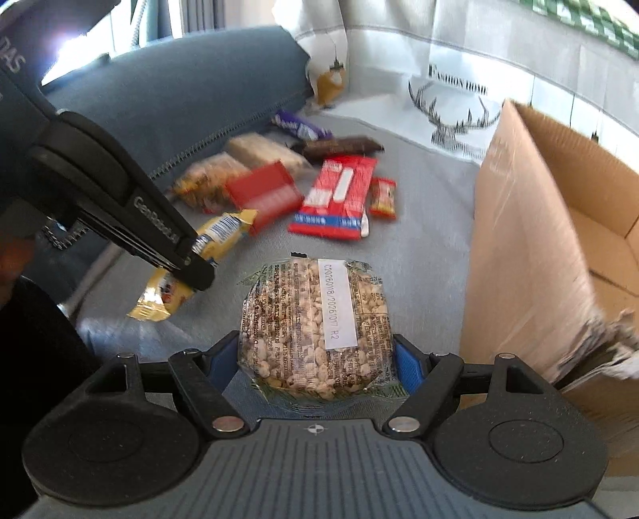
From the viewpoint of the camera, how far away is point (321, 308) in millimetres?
133

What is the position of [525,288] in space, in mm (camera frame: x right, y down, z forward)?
(102, 10, 120)

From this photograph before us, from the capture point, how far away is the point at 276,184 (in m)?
0.28

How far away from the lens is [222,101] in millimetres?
317

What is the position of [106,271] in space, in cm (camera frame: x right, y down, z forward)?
(-19.5, 0.4, 22.7)

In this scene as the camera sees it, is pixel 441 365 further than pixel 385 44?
No

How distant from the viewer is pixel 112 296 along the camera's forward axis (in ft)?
0.69

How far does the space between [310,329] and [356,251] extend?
0.462 feet

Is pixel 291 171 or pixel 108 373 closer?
pixel 108 373

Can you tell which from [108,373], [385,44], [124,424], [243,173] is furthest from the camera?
[385,44]

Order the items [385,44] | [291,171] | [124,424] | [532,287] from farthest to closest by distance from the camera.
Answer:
[385,44], [291,171], [532,287], [124,424]

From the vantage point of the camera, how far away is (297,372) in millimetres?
117

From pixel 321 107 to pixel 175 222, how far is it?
503 mm

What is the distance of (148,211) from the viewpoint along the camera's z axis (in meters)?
0.10

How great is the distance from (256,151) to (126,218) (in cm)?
26.4

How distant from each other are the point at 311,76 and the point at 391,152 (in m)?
0.25

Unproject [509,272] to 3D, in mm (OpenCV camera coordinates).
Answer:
(113, 3, 148)

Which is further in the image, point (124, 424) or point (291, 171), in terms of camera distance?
point (291, 171)

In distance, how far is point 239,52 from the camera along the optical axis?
319 millimetres

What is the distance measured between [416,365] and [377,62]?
23.03 inches

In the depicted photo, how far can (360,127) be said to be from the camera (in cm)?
42.9

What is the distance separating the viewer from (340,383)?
0.12 m

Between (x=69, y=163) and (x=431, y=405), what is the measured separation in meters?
0.12
